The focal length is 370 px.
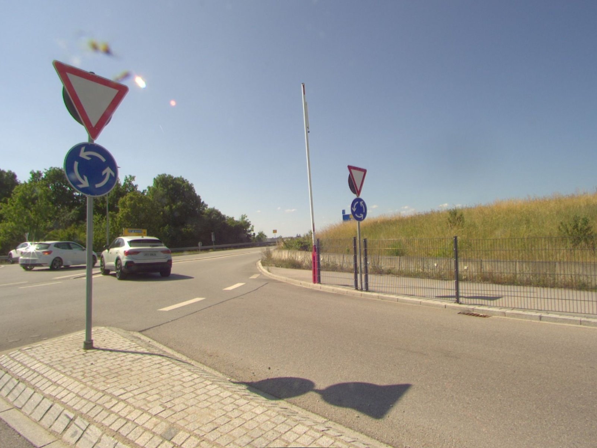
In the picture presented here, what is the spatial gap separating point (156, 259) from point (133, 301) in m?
4.91

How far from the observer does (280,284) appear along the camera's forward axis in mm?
11338

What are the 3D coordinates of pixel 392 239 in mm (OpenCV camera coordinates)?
(5087, 808, 19791)

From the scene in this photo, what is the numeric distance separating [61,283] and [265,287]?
22.9 feet

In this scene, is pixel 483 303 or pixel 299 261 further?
pixel 299 261

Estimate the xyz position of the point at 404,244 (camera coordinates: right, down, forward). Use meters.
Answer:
(5.34, 0.99, 18.46)

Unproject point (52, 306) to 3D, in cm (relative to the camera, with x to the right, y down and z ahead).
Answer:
(-525, 170, 779)

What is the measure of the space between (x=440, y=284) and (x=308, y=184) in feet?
16.4

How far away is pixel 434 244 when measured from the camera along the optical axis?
17.2m

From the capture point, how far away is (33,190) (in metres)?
42.8

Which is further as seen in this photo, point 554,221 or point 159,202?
point 159,202

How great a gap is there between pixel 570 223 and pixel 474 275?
5223 mm

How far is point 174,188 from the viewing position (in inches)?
2553

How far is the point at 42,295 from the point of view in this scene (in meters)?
9.47

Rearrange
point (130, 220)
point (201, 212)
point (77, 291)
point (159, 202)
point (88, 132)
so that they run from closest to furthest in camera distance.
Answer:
point (88, 132) < point (77, 291) < point (130, 220) < point (159, 202) < point (201, 212)

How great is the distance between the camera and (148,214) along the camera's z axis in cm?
4957

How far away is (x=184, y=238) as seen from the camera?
60030mm

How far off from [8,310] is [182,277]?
653cm

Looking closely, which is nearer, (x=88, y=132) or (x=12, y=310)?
(x=88, y=132)

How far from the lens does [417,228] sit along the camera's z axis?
20299mm

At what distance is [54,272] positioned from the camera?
1636 centimetres

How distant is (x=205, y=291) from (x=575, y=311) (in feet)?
27.3

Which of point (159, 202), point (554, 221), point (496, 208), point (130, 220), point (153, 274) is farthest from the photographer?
point (159, 202)
